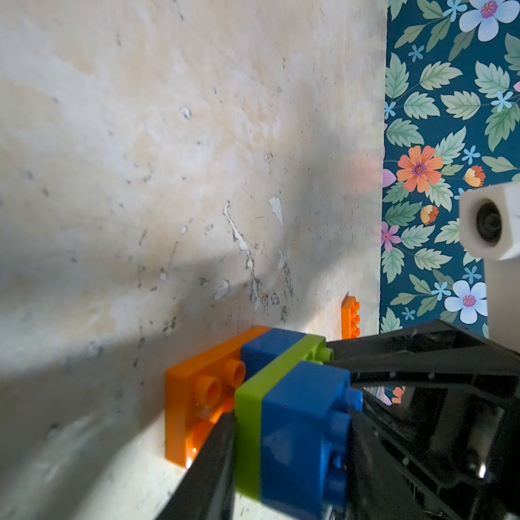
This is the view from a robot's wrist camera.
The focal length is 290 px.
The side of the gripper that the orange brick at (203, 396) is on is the left.
